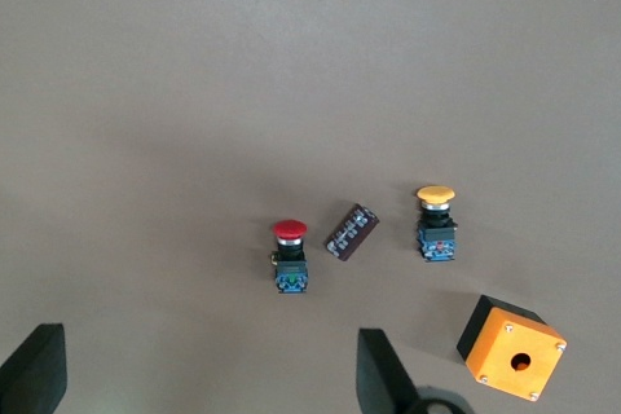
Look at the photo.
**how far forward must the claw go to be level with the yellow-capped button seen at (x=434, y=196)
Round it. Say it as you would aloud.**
thirty-seven centimetres

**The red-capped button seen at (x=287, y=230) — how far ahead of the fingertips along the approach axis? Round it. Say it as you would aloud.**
thirty-eight centimetres

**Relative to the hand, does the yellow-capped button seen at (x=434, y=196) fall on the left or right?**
right

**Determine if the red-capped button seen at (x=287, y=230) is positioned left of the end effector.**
no

